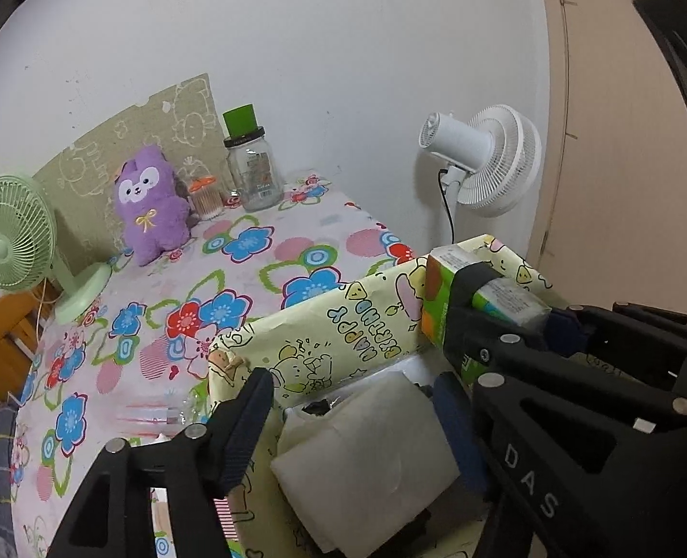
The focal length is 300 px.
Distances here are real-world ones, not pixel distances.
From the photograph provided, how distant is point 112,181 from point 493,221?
46.60 inches

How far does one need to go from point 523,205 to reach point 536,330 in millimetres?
1161

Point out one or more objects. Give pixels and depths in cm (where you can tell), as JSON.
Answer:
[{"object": "white folded tissue pack", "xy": [372, 461], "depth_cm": 11.5}, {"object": "green desk fan", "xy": [12, 244]}, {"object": "yellow cartoon-print box", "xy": [348, 326], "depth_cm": 17.5}, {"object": "purple plush toy", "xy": [151, 201], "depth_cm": 42.5}, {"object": "green lid", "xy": [241, 121], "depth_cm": 41.0}, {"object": "small orange-lidded jar", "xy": [206, 196], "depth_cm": 50.2}]

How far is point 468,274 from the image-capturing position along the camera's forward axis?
0.426 feet

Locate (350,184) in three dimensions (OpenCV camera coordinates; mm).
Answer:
(17, -233, 703)

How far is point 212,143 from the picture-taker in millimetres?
519

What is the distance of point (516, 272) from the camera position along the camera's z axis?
0.535ft

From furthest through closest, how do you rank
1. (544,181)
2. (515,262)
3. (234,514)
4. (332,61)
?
(544,181) → (332,61) → (515,262) → (234,514)

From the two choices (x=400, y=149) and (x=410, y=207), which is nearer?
(x=400, y=149)

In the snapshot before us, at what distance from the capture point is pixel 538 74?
0.66m

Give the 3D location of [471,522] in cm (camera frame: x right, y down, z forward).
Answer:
(7.2, 13.6, 11.3)

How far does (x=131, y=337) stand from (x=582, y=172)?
1.25 meters

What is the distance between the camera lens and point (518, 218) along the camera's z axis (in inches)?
41.20

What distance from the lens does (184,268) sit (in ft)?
1.33

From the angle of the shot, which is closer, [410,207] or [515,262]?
[515,262]

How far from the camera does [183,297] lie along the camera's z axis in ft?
1.16

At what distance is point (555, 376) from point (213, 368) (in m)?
0.15

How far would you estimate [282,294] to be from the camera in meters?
0.32
